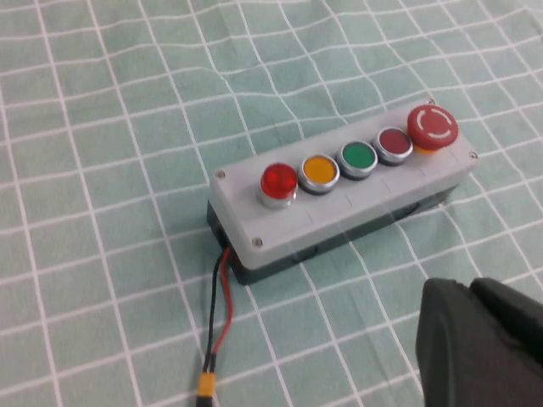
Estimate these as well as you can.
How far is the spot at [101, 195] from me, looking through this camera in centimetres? 40.7
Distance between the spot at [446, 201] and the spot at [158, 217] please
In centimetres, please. 24.7
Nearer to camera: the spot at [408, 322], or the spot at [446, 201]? spot at [408, 322]
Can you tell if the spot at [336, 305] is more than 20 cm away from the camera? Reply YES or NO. YES
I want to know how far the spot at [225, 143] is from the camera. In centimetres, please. 44.6
